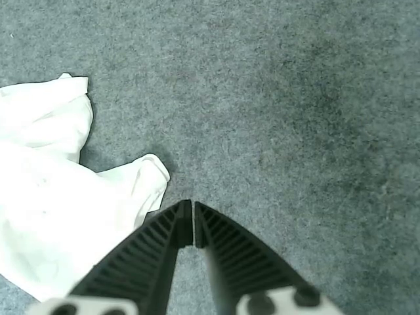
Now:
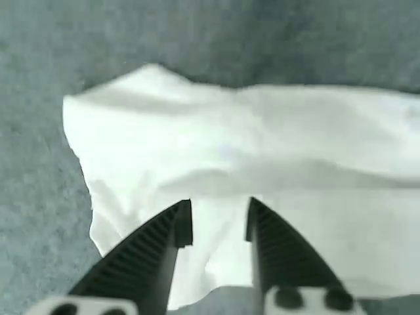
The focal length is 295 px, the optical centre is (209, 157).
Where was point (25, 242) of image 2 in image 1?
[97, 157]
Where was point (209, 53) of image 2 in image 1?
[279, 34]
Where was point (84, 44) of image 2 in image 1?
[185, 13]
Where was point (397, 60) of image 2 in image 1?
out of view
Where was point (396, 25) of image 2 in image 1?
out of view
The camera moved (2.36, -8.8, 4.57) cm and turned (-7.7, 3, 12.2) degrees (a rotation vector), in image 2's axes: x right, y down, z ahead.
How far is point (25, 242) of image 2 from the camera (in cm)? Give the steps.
Same point in image 1: (97, 157)
Lens distortion: small
With the camera's turn undone = (97, 157) rotated by (7.7, -3, -12.2) degrees = (77, 143)
Parallax in y = 143 - 242 = -99 px
Pixels from centre = 143 - 157 = -14 px
Depth = (focal length * move down - pixels from centre * move ahead) / parallax = (295 * (-8.8) - (-14) * 4.57) / (-99) = (-2596 - (-63.98)) / (-99) = -2532.02 / (-99) = 25.6 cm
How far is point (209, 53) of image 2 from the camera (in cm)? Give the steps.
Same point in image 1: (279, 34)
Lens distortion: small
With the camera's turn undone = (279, 34) rotated by (7.7, -3, -12.2) degrees = (234, -25)
Parallax in y = -25 - 53 = -78 px
Pixels from centre = -25 - 157 = -182 px
Depth = (focal length * move down - pixels from centre * move ahead) / parallax = (295 * (-8.8) - (-182) * 4.57) / (-78) = (-2596 - (-831.74)) / (-78) = -1764.26 / (-78) = 22.6 cm
